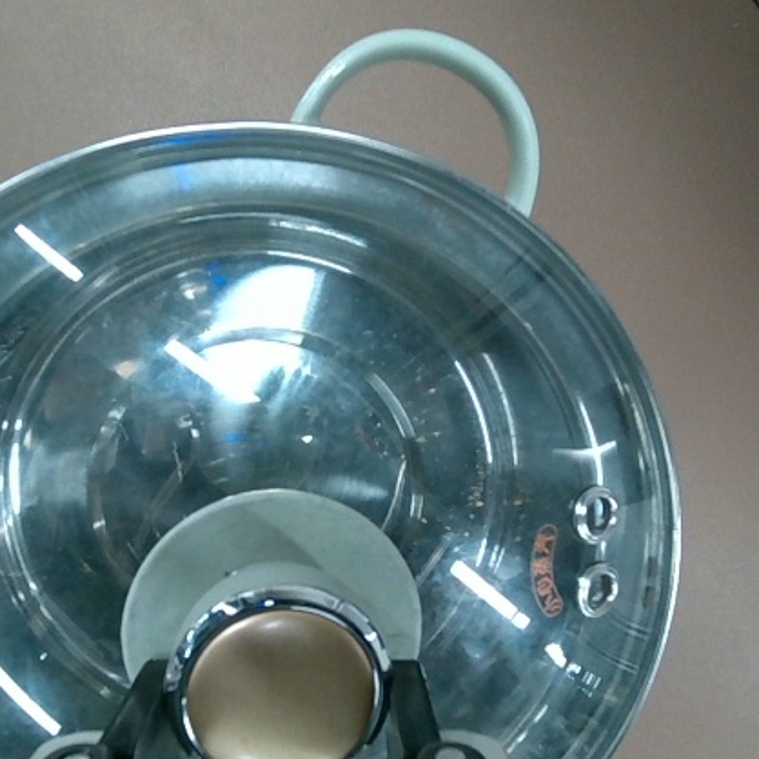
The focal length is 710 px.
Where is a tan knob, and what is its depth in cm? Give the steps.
Location: (280, 689)
Edge pixels: (186, 696), (374, 696)
Size in the image = 374 - 186 = 188 px
Real size ≈ 3.7 cm
Distance from the camera = focal length * real size / size in the image = 710 * 3.7 / 188 = 14.0 cm
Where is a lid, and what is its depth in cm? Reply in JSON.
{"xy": [180, 320], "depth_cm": 21.9}
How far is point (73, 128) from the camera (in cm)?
29.0
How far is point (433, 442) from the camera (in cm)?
23.7
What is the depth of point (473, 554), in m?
0.234
